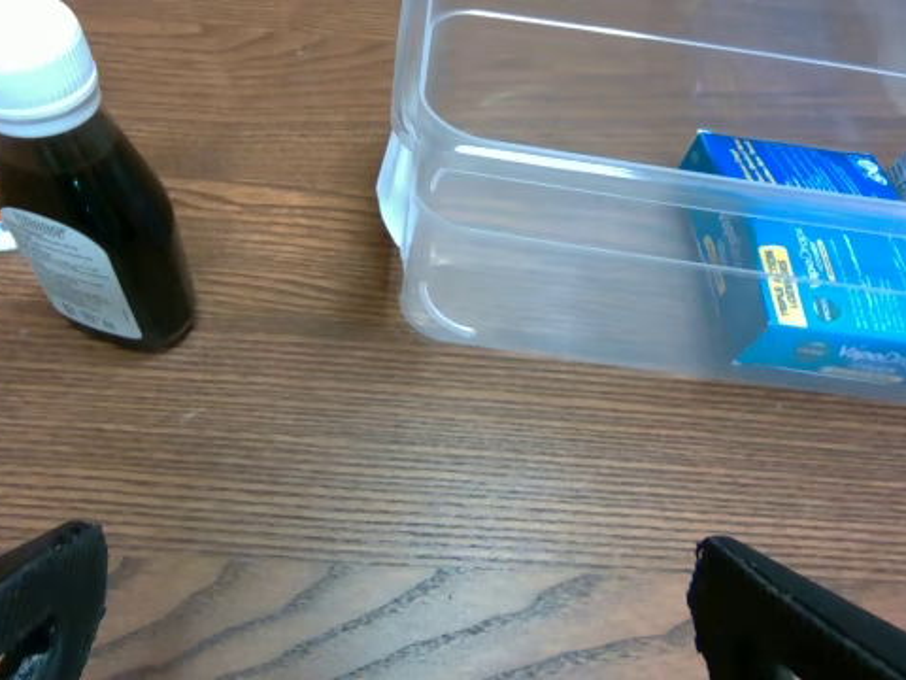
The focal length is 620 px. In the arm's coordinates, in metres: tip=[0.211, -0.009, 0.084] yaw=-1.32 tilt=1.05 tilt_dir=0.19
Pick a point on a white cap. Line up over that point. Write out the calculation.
White cap: pixel (14, 46)
Where the gripper would land: (356, 647)
Error right in the image: about -0.087 m
Error up in the image: about 0.105 m
Image right, in the arm's axes = (cos(yaw), sin(yaw)) = (cos(-1.32), sin(-1.32)) = (0.248, -0.969)
Image up, in the arm's axes = (-sin(yaw), cos(yaw)) = (0.969, 0.248)
Move = error right * image right + error up * image up = -0.087 * (0.248, -0.969) + 0.105 * (0.969, 0.248) = (0.080, 0.110) m
Target = tip + move = (0.211, -0.009) + (0.080, 0.110) = (0.291, 0.101) m
Distance to move = sqrt(0.080^2 + 0.110^2) = 0.136 m
Lined up already (within 0.02 m)? 0.136 >= 0.02, so no
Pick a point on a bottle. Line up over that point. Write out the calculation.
Bottle: pixel (82, 199)
Where the gripper would land: (356, 647)
Error right in the image: about -0.082 m
Error up in the image: about 0.096 m
Image right, in the arm's axes = (cos(yaw), sin(yaw)) = (cos(-1.32), sin(-1.32)) = (0.248, -0.969)
Image up, in the arm's axes = (-sin(yaw), cos(yaw)) = (0.969, 0.248)
Move = error right * image right + error up * image up = -0.082 * (0.248, -0.969) + 0.096 * (0.969, 0.248) = (0.073, 0.103) m
Target = tip + move = (0.211, -0.009) + (0.073, 0.103) = (0.284, 0.094) m
Distance to move = sqrt(0.073^2 + 0.103^2) = 0.126 m
Lined up already (within 0.02 m)? 0.126 >= 0.02, so no
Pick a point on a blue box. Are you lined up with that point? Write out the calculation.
Blue box: pixel (833, 329)
Where the gripper would land: (356, 647)
Error right in the image: about 0.149 m
Error up in the image: about 0.089 m
Image right, in the arm's axes = (cos(yaw), sin(yaw)) = (cos(-1.32), sin(-1.32)) = (0.248, -0.969)
Image up, in the arm's axes = (-sin(yaw), cos(yaw)) = (0.969, 0.248)
Move = error right * image right + error up * image up = 0.149 * (0.248, -0.969) + 0.089 * (0.969, 0.248) = (0.123, -0.122) m
Target = tip + move = (0.211, -0.009) + (0.123, -0.122) = (0.334, -0.131) m
Distance to move = sqrt(0.123^2 + (-0.122)^2) = 0.173 m
Lined up (within 0.02 m)? 0.173 >= 0.02, so no
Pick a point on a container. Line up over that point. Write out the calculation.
Container: pixel (559, 93)
Where the gripper would land: (356, 647)
Error right in the image: about 0.099 m
Error up in the image: about 0.274 m
Image right, in the arm's axes = (cos(yaw), sin(yaw)) = (cos(-1.32), sin(-1.32)) = (0.248, -0.969)
Image up, in the arm's axes = (-sin(yaw), cos(yaw)) = (0.969, 0.248)
Move = error right * image right + error up * image up = 0.099 * (0.248, -0.969) + 0.274 * (0.969, 0.248) = (0.290, -0.028) m
Target = tip + move = (0.211, -0.009) + (0.290, -0.028) = (0.501, -0.037) m
Distance to move = sqrt(0.290^2 + (-0.028)^2) = 0.291 m
Lined up already (within 0.02 m)? 0.291 >= 0.02, so no
